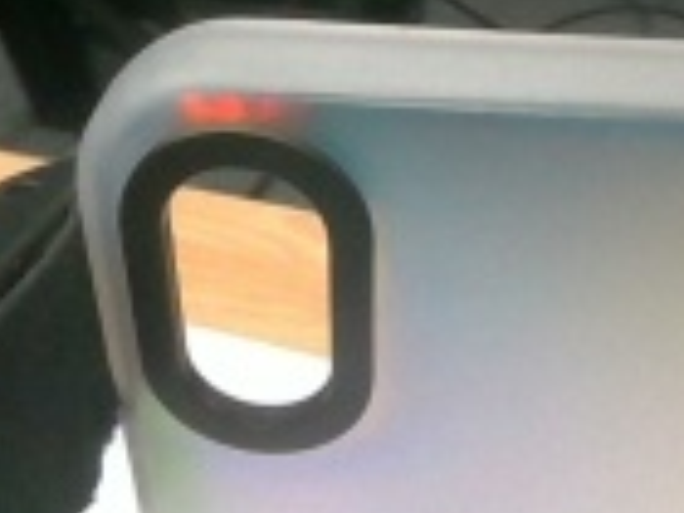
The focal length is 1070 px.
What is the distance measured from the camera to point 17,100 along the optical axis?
1749 millimetres

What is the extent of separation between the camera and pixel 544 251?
2.87 inches

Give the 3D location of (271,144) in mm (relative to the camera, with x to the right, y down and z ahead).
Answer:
(-5, -8, 71)

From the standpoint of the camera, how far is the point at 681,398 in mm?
79

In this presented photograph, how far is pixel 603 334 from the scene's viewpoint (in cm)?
7.6

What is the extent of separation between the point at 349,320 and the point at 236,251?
17.43 inches

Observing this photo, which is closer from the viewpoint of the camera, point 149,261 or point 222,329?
point 149,261

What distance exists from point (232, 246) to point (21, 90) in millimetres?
1285

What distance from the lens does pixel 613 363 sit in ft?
0.26

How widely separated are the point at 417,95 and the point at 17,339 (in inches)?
1.27

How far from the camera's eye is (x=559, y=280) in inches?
2.92

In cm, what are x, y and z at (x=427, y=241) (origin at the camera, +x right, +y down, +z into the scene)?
(0.6, -0.1, 7.3)

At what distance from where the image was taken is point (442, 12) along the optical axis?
1782 mm

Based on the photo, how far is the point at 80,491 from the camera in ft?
0.28

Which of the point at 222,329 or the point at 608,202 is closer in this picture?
the point at 608,202

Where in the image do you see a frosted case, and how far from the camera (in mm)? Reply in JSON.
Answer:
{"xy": [583, 403], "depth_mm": 80}

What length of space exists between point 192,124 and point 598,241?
0.093ft

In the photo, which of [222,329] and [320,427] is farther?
[222,329]
